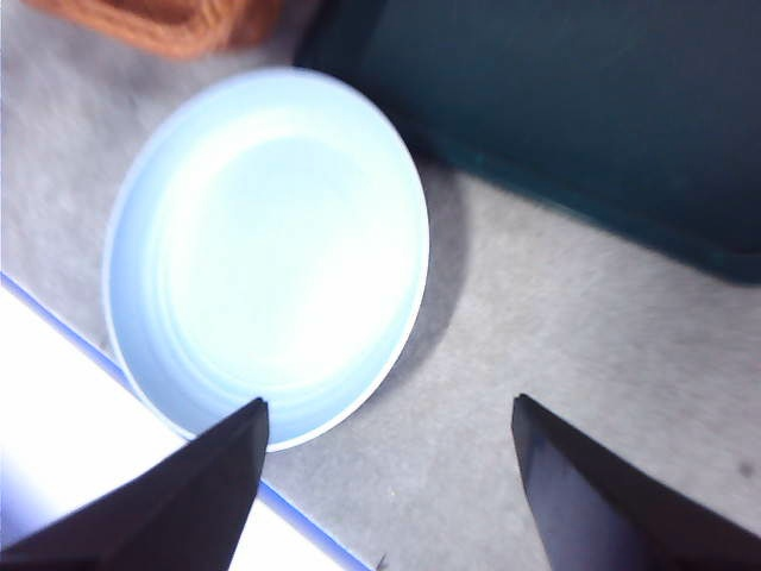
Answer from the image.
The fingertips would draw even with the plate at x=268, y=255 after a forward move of 18.6 cm.
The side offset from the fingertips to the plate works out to 7.0 cm left.
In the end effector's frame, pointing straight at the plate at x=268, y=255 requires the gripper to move down.
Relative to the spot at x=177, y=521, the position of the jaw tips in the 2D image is higher.
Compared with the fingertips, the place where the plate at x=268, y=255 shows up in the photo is higher.
